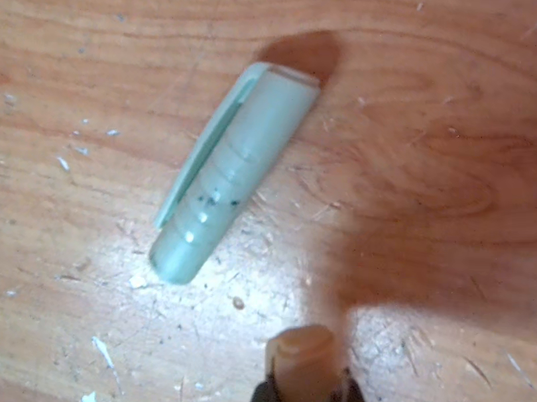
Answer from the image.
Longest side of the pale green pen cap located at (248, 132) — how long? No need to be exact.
55 mm end to end.
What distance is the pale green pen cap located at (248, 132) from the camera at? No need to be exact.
Somewhere near 96 mm.
